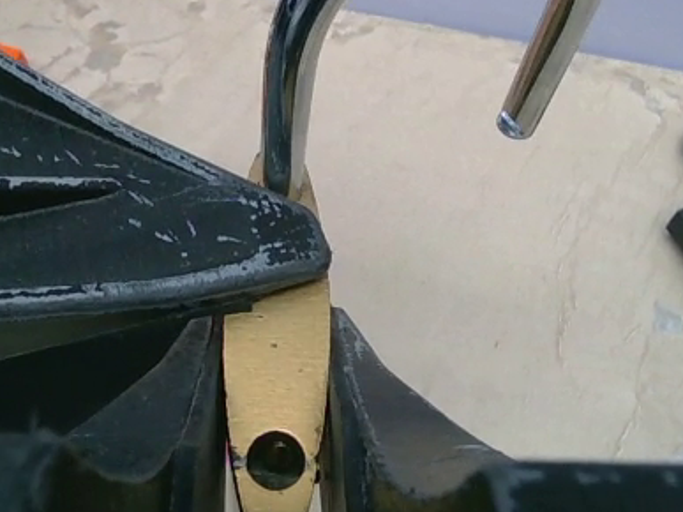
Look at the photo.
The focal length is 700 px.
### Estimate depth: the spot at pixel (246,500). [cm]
Maybe 11.1cm.

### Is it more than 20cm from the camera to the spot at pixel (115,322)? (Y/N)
N

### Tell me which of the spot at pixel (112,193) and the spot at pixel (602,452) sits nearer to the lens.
That's the spot at pixel (602,452).

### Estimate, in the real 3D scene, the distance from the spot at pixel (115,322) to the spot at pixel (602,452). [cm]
The distance is about 8.0cm.

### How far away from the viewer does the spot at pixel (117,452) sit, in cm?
Close to 7.3cm.

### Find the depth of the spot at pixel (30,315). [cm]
9.1cm, roughly.

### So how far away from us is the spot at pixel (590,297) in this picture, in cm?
Maybe 37.3cm.

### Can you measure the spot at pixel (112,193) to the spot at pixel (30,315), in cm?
It's about 2.6cm.

